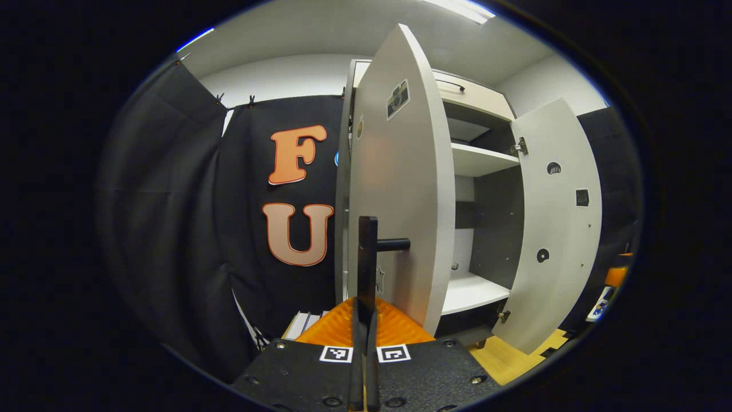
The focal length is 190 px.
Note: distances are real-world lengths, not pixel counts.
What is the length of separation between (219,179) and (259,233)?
15.34 inches

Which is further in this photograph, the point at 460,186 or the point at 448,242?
the point at 460,186

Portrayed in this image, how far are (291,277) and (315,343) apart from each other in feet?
2.544

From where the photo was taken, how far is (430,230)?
0.338 ft

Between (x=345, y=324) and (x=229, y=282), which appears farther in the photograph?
(x=229, y=282)

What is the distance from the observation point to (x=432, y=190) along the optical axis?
0.103 m

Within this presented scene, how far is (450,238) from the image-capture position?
0.096 metres

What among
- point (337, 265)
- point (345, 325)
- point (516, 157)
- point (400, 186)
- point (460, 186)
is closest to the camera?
point (345, 325)

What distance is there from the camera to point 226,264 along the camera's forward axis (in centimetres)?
69.1

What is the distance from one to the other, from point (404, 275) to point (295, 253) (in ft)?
2.301

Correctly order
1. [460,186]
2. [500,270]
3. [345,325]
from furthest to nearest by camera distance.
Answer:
[460,186] → [500,270] → [345,325]

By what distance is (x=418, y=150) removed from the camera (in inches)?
4.60

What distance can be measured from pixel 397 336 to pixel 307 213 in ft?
2.327

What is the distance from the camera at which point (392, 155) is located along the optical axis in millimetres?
156

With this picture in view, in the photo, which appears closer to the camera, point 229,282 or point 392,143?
point 392,143

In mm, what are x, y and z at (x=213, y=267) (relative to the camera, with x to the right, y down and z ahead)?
(-751, 336, 636)

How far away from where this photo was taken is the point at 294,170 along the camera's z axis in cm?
74.6

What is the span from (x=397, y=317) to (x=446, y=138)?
5.36 inches

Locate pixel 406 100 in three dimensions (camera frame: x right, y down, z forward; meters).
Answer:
(0.036, -0.104, 0.129)

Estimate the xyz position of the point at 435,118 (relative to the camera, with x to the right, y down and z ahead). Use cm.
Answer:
(4.7, -6.7, 10.0)

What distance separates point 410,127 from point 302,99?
949 mm

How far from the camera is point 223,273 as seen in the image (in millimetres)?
670

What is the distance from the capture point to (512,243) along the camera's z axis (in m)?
0.420
